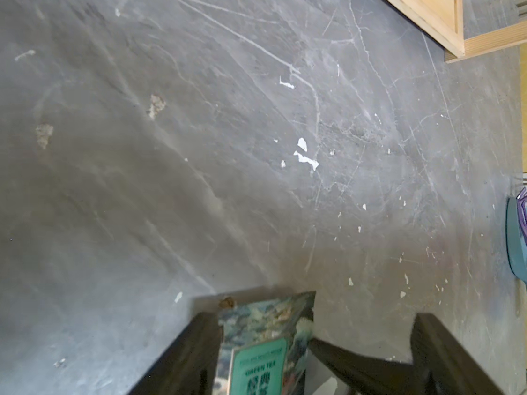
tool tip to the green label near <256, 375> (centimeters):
11.0
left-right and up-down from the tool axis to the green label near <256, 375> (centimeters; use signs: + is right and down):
-3.0, 9.7
